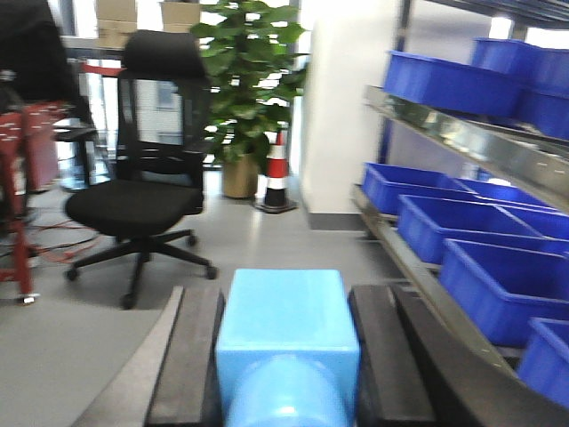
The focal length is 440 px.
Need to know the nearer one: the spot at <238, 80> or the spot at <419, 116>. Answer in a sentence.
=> The nearer one is the spot at <419, 116>.
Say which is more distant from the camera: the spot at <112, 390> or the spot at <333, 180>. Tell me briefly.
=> Probably the spot at <333, 180>.
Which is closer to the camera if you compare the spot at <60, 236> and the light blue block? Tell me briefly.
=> The light blue block, I think.
